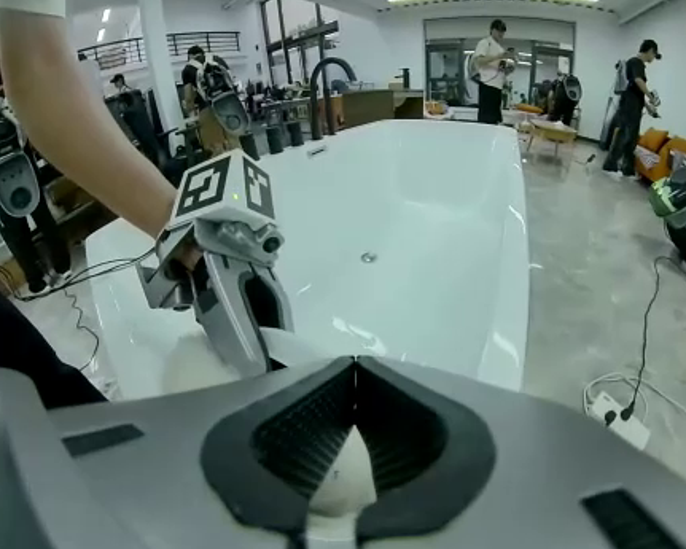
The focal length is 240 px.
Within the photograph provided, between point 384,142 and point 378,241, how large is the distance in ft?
1.697

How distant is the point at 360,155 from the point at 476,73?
2.454m

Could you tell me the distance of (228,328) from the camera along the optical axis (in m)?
0.176

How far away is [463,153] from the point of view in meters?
0.979

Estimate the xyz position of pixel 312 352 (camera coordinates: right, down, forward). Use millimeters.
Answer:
(-24, 61, 186)

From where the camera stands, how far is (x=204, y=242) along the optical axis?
0.177 meters

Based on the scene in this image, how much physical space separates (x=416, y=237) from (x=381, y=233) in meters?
0.158

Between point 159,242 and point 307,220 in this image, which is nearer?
point 159,242

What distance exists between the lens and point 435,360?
0.620 m

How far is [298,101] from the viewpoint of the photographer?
2.884 metres

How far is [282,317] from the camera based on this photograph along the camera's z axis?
237 mm

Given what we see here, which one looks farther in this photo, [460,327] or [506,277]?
[460,327]

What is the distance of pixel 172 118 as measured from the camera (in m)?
1.944

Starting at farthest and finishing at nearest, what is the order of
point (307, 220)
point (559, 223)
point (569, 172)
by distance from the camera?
point (569, 172) > point (559, 223) > point (307, 220)

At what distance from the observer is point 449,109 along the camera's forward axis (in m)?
4.136

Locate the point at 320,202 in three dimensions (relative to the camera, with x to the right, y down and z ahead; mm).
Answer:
(-83, -256, 837)

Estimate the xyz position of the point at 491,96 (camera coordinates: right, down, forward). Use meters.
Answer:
(1.717, -2.020, 2.009)

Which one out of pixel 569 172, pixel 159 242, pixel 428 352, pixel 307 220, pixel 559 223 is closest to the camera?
pixel 159 242

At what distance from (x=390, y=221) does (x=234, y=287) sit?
3.320 feet

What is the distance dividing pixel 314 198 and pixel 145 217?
65.1 centimetres

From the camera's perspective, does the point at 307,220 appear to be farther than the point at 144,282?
Yes

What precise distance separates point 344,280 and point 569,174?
106.15 inches

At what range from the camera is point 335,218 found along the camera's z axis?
90.6 centimetres
